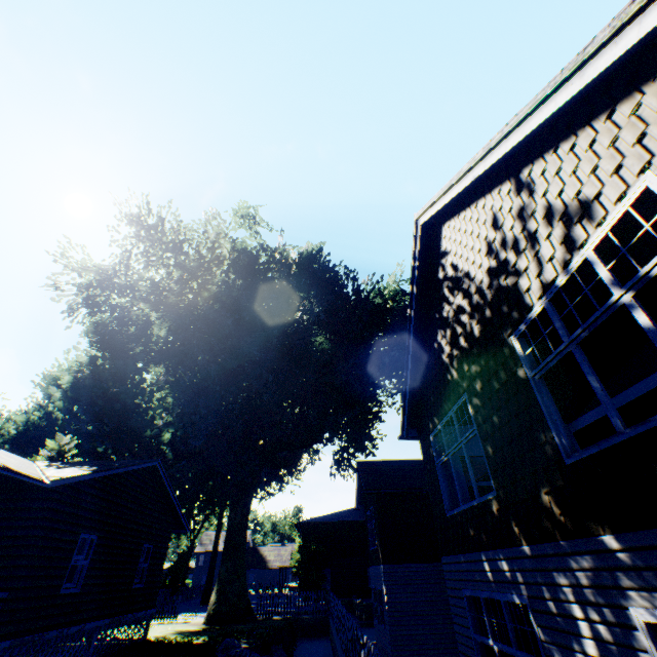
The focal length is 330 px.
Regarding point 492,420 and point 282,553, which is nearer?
point 492,420

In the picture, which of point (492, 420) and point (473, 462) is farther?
point (473, 462)

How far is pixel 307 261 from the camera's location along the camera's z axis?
2764cm

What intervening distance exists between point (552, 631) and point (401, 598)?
1429 cm

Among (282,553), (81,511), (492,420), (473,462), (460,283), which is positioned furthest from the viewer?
(282,553)

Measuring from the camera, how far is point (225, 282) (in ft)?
74.5

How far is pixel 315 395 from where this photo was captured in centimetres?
2620

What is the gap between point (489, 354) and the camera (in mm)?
6297

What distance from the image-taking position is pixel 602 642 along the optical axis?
383 cm

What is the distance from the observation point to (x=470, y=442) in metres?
10.5

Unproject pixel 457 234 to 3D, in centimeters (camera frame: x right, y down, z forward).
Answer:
(301, -220, 768)

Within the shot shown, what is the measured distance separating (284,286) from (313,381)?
8.27 m

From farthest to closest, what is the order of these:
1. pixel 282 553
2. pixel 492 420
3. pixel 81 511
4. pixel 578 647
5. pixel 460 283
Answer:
pixel 282 553, pixel 81 511, pixel 460 283, pixel 492 420, pixel 578 647

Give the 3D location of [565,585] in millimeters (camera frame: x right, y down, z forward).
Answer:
(3168, 3443, 4398)

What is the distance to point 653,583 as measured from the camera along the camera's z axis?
128 inches

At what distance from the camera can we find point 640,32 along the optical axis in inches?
116

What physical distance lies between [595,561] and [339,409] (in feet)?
93.4

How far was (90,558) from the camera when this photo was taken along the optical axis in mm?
11562

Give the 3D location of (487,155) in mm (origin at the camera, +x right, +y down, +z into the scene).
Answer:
(2671, -2913, 5531)

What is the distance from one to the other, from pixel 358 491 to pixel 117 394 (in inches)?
657

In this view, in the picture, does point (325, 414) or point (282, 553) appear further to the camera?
point (282, 553)

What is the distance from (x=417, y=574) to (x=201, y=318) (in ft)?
70.0

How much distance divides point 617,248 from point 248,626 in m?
24.3
